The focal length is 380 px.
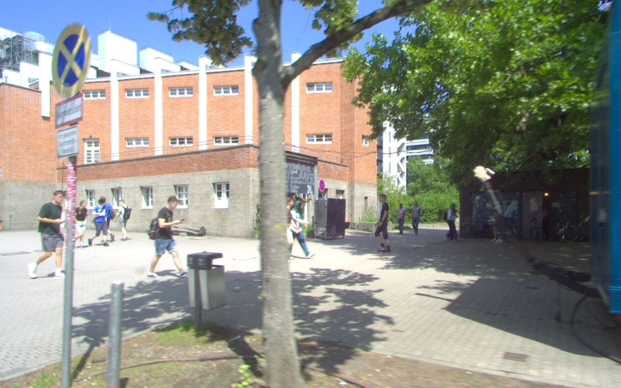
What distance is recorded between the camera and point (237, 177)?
1834 cm

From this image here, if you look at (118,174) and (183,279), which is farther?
(118,174)

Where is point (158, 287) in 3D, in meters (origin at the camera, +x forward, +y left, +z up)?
(7.63, 2.97, -1.77)

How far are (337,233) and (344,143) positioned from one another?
929cm

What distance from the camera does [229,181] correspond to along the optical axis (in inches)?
732

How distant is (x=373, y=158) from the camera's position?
2761 centimetres

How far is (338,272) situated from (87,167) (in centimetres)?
2326

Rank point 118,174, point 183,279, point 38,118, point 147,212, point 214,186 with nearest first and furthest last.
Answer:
point 183,279 < point 214,186 < point 147,212 < point 118,174 < point 38,118

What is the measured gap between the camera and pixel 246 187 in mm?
17923

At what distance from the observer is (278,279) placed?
8.03m

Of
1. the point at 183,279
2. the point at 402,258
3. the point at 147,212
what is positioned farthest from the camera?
the point at 147,212

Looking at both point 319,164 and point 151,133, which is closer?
point 319,164

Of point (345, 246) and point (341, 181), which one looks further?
point (341, 181)

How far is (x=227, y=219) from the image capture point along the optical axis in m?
18.6

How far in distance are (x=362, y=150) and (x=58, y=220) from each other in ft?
66.0

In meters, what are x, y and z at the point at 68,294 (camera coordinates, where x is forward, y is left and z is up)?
(7.23, 4.42, -1.77)

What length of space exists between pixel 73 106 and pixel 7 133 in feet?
92.9

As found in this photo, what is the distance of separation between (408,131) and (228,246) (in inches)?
317

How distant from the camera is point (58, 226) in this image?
8890 mm

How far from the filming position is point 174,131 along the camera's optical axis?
27916mm

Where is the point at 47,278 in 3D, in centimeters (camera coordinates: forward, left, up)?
(894, 591, -183)

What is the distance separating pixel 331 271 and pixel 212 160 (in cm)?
1222

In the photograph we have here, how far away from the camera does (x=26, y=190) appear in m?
26.4
